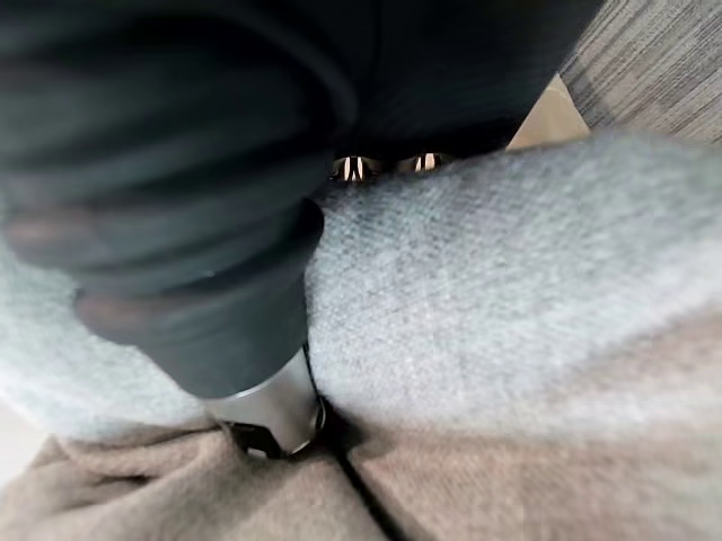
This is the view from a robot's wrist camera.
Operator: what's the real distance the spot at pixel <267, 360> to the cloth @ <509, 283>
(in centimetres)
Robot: 4.0 centimetres
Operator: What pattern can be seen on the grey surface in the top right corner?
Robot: Thin streaky lines
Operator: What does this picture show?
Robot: A blurry close-up shows a dark, ridged object with a silver metallic end resting against grey and brown fabric, with two shiny gold-toned pieces on a black area behind.
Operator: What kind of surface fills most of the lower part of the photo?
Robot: It is soft fabric in light grey and brown.
